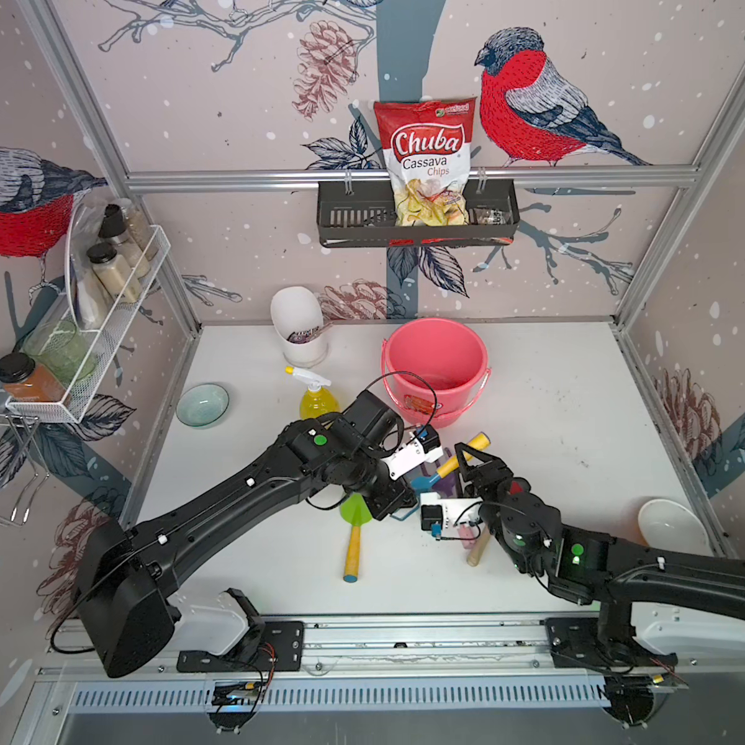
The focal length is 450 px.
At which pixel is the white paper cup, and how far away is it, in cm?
(295, 309), 108.1 cm
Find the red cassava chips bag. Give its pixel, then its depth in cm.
(428, 161), 83.5 cm
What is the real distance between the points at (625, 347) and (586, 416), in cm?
29.9
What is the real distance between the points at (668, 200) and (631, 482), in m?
0.643
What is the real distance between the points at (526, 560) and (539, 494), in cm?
33.9
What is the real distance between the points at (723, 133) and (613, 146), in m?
0.190
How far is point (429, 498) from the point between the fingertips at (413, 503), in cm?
7.2
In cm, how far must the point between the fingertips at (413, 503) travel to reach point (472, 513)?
10.2
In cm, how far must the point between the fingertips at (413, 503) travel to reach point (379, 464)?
13.2
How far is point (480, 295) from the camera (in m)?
1.240
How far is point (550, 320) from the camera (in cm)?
126.7
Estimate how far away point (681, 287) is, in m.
1.052
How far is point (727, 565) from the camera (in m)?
0.492
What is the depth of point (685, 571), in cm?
50.5
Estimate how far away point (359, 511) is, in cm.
89.9
